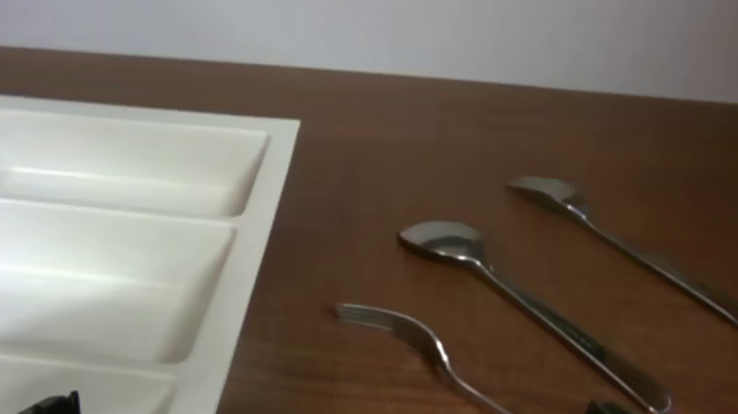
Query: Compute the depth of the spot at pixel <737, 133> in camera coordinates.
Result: 55.4 centimetres
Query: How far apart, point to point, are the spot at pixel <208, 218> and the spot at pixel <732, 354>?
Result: 31.4 centimetres
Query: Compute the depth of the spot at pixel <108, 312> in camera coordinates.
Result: 29.0 centimetres
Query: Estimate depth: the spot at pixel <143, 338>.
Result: 28.0 centimetres
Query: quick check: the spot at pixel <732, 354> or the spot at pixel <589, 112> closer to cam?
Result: the spot at pixel <732, 354>
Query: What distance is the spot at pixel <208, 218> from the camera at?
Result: 29.2 centimetres
